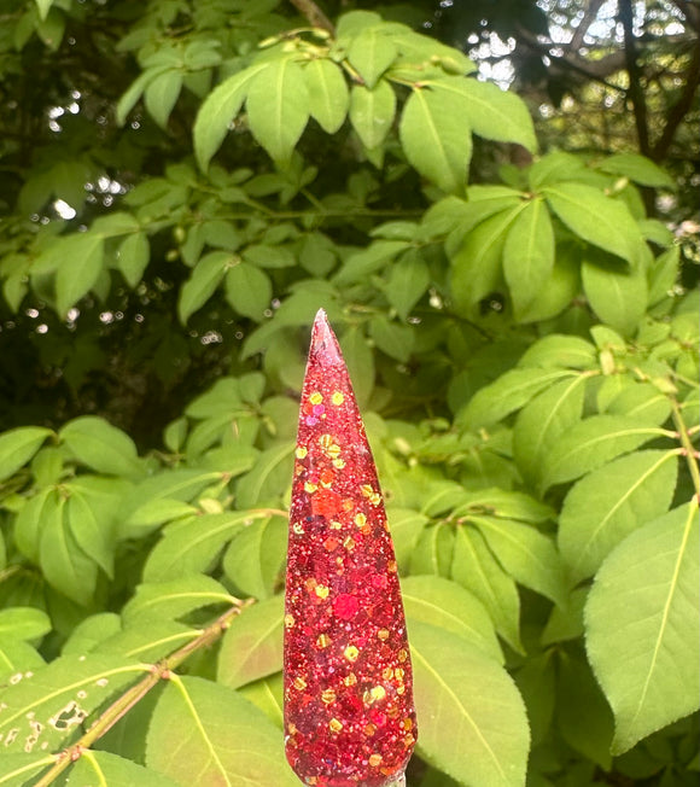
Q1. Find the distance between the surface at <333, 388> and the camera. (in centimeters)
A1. 18.8 cm

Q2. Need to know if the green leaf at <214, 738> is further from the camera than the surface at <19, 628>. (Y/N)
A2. N

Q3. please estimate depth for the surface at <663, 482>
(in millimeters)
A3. 262 mm

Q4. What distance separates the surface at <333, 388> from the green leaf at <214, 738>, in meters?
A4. 0.067 m

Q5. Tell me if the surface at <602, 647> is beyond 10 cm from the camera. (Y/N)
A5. Y

